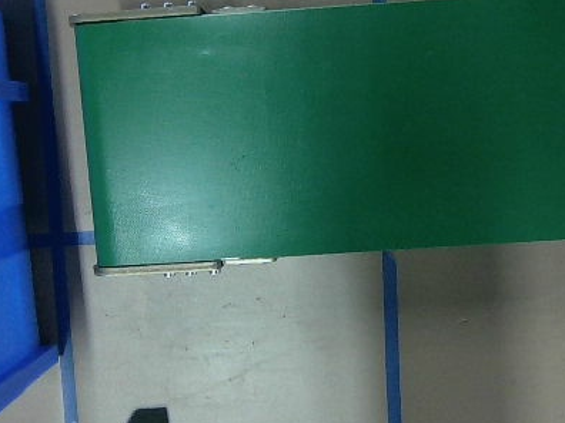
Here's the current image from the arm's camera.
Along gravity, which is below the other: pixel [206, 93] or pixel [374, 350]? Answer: Pixel [374, 350].
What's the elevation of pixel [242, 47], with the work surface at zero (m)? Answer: 0.069 metres.
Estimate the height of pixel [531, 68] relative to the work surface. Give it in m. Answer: 0.068 metres.
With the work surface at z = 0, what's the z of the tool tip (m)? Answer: 0.318 metres.
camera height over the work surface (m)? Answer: 0.473 metres.
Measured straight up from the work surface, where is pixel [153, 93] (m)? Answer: 0.069 metres.
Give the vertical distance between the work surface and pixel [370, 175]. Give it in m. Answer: 0.068 metres.
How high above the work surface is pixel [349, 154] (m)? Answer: 0.068 metres.
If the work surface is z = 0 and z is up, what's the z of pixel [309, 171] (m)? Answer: 0.068 metres.
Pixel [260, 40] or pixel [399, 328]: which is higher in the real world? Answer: Pixel [260, 40].
